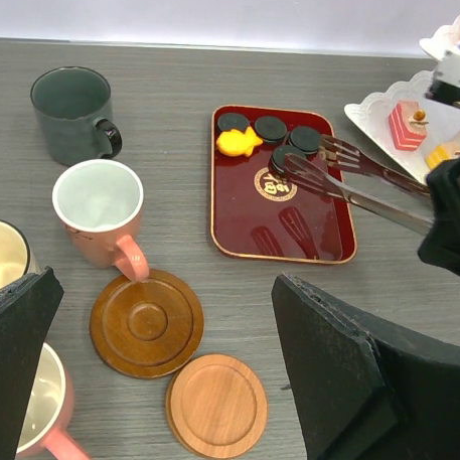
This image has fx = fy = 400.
Input: one word, left or right: which side of the dark green mug @ [69, 96] is the dark red tray @ [265, 218] on in the picture?
Output: Right
Input: To bring the dark red tray @ [265, 218] to the pink mug @ [97, 194], should the robot move it toward the left or the right side of the image?
Output: Left
Input: In terms of width, is the pink mug @ [97, 194] larger than 1.2 inches? (Y/N)
Output: Y
Input: The dark green mug @ [69, 96] stays where it is. Does the pink mug @ [97, 194] need to move up or down in the image to get there?
Output: Up
Input: quick one: in the image, would the dark red tray @ [265, 218] go down or up to get to the dark green mug @ [69, 96]?
Output: Up
